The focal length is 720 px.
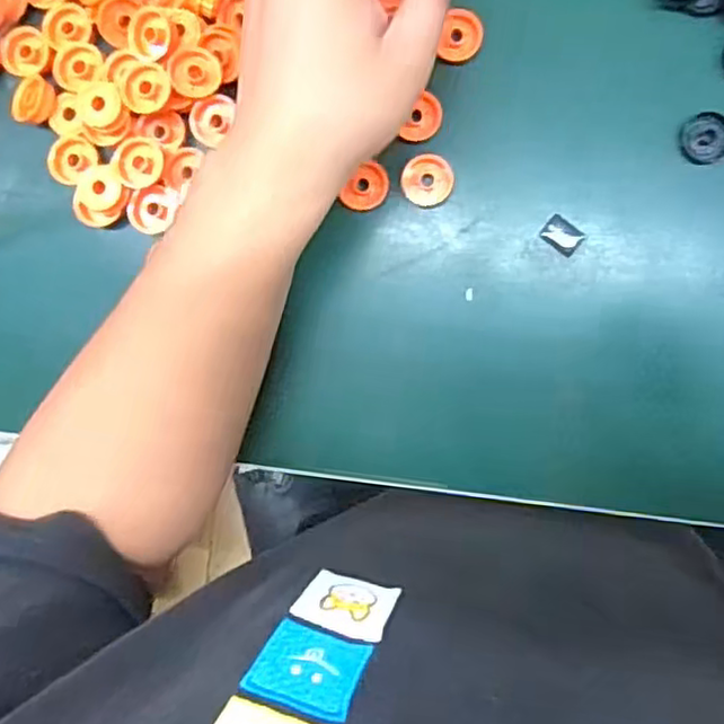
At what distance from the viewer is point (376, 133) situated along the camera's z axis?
0.292m

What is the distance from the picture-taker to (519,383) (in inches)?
14.72

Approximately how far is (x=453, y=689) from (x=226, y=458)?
0.528ft

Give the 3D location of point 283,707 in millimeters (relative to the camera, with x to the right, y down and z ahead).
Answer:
(-24, 110, 240)

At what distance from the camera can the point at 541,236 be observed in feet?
1.215

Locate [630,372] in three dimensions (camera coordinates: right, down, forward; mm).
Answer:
(136, 5, 358)

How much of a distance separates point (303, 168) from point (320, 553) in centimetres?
17.3

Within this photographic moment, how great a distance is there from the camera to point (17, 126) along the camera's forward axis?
39.8 cm

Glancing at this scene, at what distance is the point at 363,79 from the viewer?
0.901 ft

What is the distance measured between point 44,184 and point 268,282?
173mm

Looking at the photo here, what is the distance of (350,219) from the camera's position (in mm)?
378

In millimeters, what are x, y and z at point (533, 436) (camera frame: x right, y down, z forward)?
(90, 39, 372)

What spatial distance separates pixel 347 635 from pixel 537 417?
0.502ft

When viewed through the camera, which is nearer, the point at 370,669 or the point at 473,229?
the point at 370,669

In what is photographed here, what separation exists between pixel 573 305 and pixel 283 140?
0.571 feet

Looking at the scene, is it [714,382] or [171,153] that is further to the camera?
[171,153]

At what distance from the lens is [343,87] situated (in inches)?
10.78

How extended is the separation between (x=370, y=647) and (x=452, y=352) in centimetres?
16.1

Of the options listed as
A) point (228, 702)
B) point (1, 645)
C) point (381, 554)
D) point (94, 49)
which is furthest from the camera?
point (94, 49)

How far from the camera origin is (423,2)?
284mm

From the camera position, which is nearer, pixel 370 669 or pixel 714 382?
pixel 370 669

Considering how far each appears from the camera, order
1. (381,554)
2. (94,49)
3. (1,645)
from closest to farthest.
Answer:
(1,645), (381,554), (94,49)

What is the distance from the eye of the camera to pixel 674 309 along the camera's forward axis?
35.2cm
